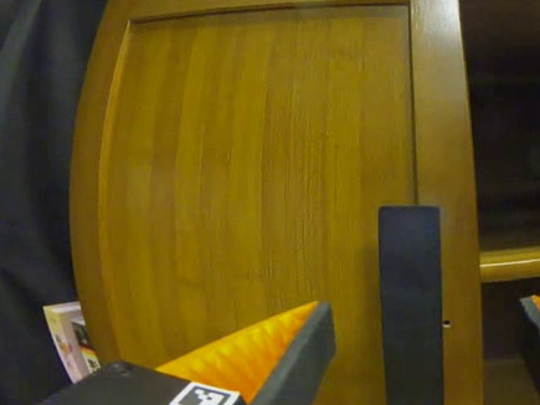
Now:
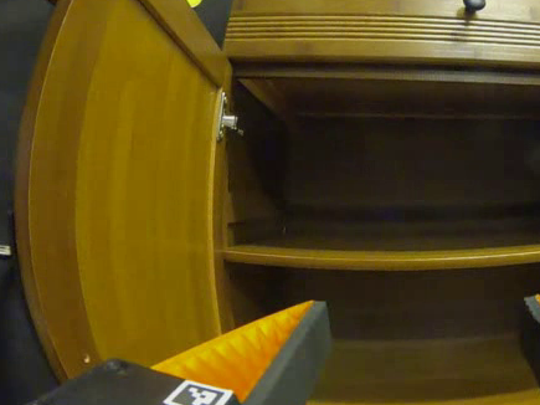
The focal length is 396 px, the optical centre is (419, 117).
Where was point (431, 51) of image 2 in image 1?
out of view
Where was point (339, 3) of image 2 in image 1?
out of view
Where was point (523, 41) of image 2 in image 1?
out of view
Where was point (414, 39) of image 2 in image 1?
out of view
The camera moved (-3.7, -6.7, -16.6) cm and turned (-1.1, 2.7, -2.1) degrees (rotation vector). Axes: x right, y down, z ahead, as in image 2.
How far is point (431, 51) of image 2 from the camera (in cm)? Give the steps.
Match in image 1: out of view, so can't triangulate
Depth by eye ~ 42.4 cm
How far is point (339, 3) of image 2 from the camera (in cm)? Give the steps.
Match in image 1: out of view, so can't triangulate
Depth by eye ~ 43.0 cm
